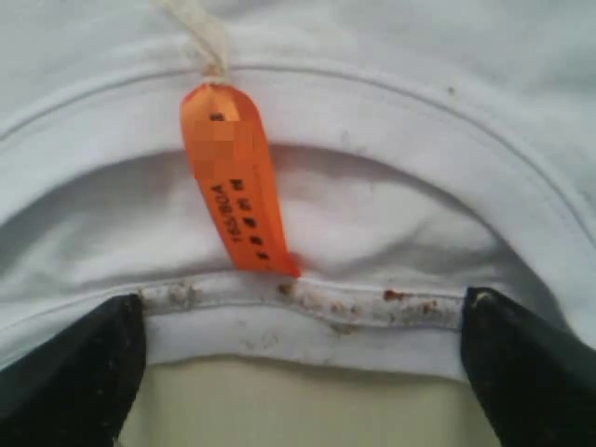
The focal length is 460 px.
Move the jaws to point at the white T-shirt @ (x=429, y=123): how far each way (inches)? right: 1.2, then up: 2.0
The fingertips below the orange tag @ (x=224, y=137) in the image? yes
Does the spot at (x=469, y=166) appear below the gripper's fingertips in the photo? no
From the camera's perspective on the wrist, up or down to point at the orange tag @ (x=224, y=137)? up
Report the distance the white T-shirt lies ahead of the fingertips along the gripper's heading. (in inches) 0.3
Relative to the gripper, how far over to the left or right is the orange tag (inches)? left: 0.7
